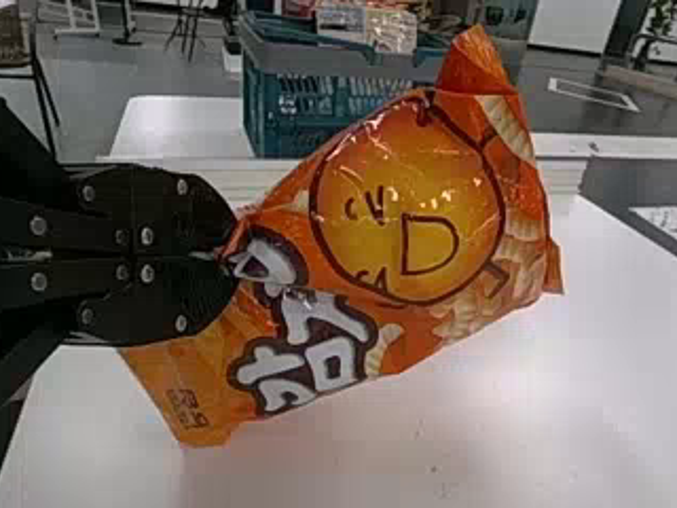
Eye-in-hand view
Question: what is distance of the surface at 635,250 to the camera
Answer: ~485 mm

Question: The surface at 436,369 is how far from the surface at 589,151?
Answer: ~3684 mm

Question: Find the distance between the surface at 371,87 and the camera.
Answer: ~538 mm

Question: Depth comparison between the surface at 436,369 and the surface at 318,51: which is farther?
Answer: The surface at 318,51

Question: Depth of the surface at 589,151 minus depth of the surface at 339,70?
Answer: ~2853 mm

